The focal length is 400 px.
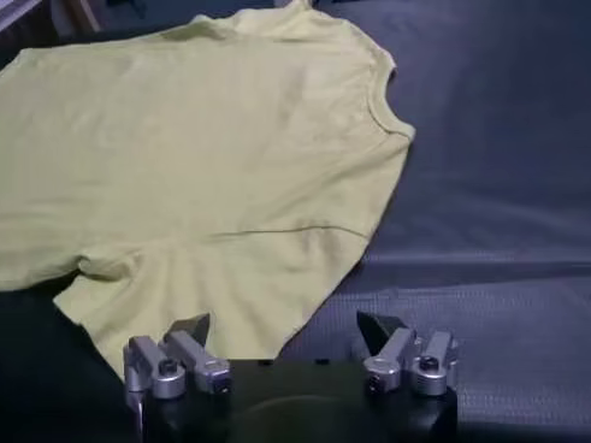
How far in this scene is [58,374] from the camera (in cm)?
24.6

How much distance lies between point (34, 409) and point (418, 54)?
0.542 m

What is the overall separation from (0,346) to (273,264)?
0.204 m

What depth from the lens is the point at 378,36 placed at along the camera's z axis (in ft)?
1.870

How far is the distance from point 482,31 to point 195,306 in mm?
526

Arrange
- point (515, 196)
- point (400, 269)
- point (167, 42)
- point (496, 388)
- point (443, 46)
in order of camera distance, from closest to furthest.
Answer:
point (496, 388), point (400, 269), point (515, 196), point (443, 46), point (167, 42)

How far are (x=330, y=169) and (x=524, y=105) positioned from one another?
0.219 meters

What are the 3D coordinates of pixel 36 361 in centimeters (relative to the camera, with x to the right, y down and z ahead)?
(-17.6, 9.5, 25.3)

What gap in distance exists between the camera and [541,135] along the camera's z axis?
387 mm

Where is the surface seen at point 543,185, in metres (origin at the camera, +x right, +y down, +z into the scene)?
(0.202, -0.029, 0.340)

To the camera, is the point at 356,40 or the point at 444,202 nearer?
the point at 444,202

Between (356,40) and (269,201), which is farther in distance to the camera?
(356,40)

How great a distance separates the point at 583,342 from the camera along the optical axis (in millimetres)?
246

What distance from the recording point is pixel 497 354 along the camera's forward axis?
0.798 feet

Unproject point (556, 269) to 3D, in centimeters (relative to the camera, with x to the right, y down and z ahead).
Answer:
(17.8, 3.3, 28.3)

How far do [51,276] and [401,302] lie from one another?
265 mm

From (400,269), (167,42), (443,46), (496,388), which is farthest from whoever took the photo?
(167,42)

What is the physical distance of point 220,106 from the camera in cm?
46.7

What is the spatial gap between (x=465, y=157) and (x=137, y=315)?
1.017ft

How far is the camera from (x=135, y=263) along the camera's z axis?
0.302 metres

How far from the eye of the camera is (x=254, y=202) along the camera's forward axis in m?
0.344

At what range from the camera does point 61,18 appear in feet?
3.857

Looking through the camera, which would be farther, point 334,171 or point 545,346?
point 334,171
